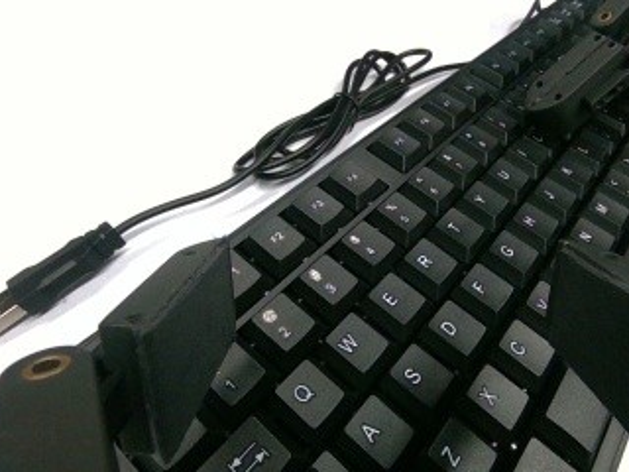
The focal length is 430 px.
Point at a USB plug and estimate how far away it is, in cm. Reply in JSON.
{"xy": [48, 280], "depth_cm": 13.2}
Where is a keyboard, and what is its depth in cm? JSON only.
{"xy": [392, 370], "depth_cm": 11.6}
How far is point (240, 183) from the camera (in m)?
0.178
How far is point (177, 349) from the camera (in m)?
0.071
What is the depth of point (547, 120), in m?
0.183
